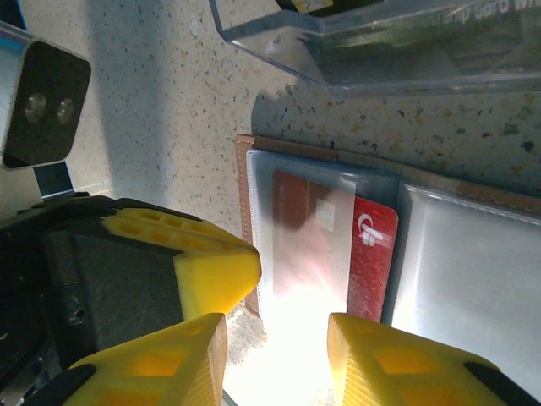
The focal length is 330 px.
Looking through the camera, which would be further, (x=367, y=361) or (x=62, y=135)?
(x=62, y=135)

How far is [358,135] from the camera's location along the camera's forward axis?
113mm

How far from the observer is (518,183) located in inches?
3.25

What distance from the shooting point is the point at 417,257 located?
0.097 meters

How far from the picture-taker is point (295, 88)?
12.8 cm

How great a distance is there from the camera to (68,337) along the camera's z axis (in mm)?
121

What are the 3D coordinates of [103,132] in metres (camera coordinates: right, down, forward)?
(-0.171, -0.075, 0.335)

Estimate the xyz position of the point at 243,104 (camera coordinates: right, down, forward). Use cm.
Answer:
(-1.3, -4.8, 15.5)

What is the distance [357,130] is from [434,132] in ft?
0.086

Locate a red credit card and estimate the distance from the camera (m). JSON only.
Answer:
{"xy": [372, 254], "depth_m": 0.107}

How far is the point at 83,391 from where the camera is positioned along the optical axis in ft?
0.181

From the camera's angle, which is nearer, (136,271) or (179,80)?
(136,271)

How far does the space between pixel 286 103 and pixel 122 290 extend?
0.093 metres

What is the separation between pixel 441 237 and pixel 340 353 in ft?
0.135

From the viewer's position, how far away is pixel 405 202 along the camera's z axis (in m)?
0.097

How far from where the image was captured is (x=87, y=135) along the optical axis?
39.0 centimetres

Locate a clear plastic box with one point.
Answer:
(380, 38)

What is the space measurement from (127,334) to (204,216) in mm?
109
